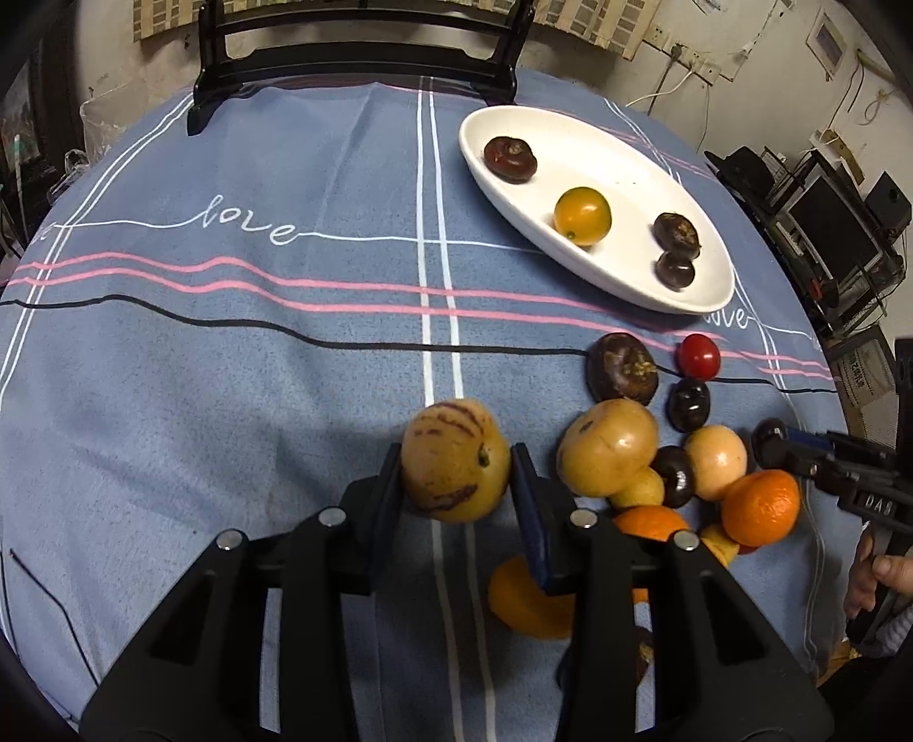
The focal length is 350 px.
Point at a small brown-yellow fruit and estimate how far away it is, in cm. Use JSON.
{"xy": [455, 457], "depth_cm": 9.9}
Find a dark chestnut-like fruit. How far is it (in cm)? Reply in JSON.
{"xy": [619, 364], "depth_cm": 15.9}
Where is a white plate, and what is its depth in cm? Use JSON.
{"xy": [575, 153], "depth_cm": 29.1}
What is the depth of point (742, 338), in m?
0.23
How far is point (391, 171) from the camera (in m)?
0.22
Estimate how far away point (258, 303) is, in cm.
14.7
